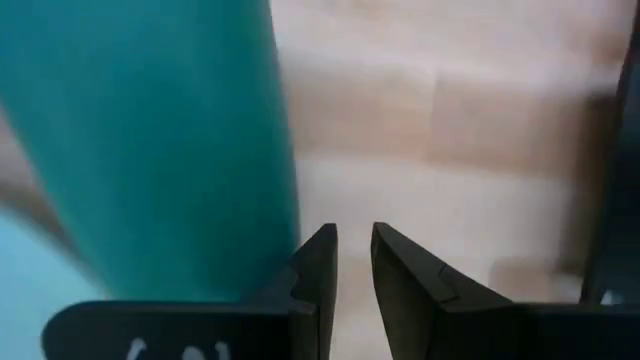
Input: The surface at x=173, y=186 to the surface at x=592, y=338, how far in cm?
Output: 12
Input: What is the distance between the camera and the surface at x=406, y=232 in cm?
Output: 16
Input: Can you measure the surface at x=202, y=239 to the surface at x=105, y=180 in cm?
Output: 4
